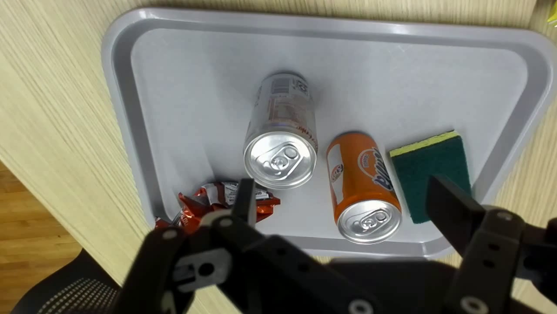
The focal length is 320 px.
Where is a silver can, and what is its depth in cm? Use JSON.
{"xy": [285, 105], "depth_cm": 24.5}
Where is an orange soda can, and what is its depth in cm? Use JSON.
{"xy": [355, 170], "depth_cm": 27.8}
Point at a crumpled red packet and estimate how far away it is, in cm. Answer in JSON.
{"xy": [192, 214], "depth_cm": 33.1}
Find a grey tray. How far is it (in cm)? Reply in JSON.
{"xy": [331, 26], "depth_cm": 25.8}
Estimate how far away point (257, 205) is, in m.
0.337
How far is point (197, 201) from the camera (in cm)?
35.1
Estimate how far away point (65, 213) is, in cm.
40.0
